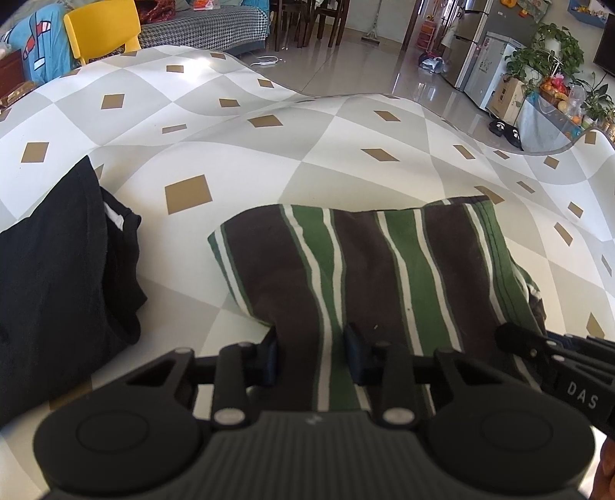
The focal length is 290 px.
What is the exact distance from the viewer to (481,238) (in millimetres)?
190

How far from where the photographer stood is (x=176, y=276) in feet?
0.639

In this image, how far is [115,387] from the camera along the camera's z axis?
6.1 centimetres

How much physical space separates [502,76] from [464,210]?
2.287 meters

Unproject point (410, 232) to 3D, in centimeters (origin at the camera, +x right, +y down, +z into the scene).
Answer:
(7.0, -2.4, 19.8)

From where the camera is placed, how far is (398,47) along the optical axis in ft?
11.019

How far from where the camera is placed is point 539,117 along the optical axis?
1246 mm

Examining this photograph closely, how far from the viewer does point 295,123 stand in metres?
0.385

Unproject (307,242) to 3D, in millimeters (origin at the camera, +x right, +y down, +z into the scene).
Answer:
(-4, -13, 168)

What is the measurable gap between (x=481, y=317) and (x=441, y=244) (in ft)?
0.201

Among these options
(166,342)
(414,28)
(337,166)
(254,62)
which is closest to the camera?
(166,342)

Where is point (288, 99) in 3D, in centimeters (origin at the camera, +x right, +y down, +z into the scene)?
(-6.3, -41.8, 63.6)

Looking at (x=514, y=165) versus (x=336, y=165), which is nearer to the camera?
(x=336, y=165)

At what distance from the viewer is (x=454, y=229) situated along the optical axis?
0.647 feet

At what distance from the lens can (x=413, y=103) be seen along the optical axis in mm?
615

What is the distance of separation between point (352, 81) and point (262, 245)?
1.842 meters

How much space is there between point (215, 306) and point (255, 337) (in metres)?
0.036

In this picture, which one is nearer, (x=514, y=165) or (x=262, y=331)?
(x=262, y=331)

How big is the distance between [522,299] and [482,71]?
2.700m

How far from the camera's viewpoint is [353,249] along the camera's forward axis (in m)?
0.177

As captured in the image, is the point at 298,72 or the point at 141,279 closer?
the point at 141,279

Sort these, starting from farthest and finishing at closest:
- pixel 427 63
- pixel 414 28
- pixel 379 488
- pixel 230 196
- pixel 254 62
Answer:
pixel 414 28 > pixel 427 63 > pixel 254 62 > pixel 230 196 > pixel 379 488

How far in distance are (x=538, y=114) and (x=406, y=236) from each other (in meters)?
2.017
